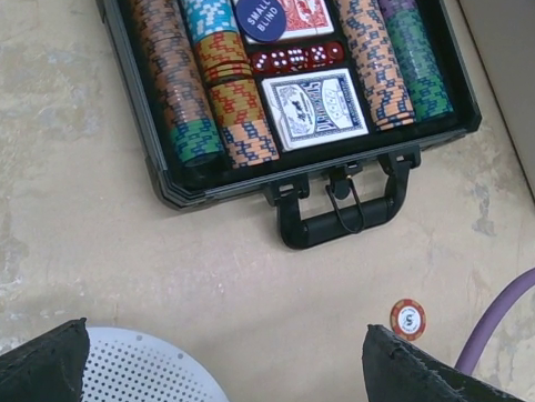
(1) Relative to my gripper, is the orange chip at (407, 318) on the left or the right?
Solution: right
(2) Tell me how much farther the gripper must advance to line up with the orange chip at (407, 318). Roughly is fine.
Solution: about 0.18 m
